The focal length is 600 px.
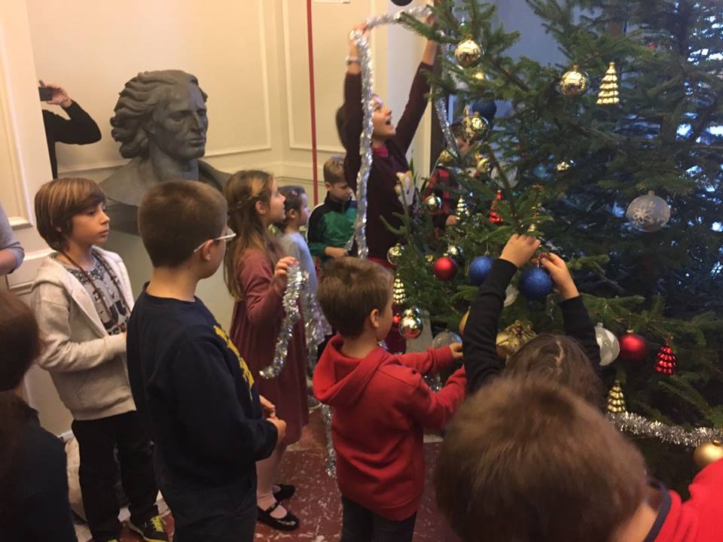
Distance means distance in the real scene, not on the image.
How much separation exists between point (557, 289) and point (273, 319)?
96 cm

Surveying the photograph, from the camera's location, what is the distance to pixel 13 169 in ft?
7.62

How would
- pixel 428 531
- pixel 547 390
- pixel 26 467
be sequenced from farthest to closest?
1. pixel 428 531
2. pixel 26 467
3. pixel 547 390

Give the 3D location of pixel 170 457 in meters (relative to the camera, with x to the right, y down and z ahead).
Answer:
(-0.45, 0.44, 1.40)

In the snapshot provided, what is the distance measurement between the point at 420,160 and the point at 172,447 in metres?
2.80

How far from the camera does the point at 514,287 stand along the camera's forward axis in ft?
4.97

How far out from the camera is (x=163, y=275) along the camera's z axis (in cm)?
139

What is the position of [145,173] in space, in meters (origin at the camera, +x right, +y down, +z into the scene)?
(-1.03, -0.47, 2.85)

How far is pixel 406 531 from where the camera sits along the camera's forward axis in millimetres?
1622

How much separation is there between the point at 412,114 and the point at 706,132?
1284 mm

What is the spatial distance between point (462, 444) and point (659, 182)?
103 centimetres

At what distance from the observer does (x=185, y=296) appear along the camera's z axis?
1.39 metres

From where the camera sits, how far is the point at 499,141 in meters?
1.86

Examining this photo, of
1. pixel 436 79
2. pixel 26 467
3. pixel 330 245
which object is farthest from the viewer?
pixel 330 245

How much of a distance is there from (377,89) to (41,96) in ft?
5.95

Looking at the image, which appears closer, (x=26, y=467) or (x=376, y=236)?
(x=26, y=467)

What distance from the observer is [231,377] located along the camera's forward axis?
4.40 ft

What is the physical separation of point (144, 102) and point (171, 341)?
1821mm

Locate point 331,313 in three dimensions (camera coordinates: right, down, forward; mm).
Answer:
(-75, 107, 1500)

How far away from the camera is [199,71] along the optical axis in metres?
3.54

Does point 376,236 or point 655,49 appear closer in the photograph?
point 655,49

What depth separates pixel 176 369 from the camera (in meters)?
1.28

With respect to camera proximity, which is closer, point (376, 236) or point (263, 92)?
point (376, 236)
